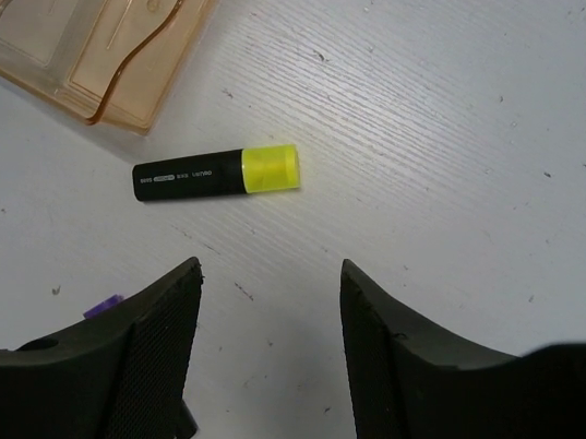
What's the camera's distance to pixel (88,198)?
28.5 centimetres
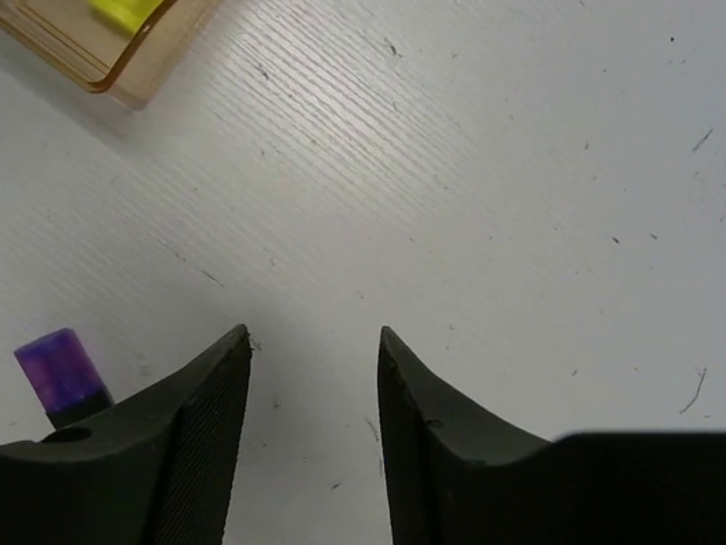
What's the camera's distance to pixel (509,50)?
26.4 centimetres
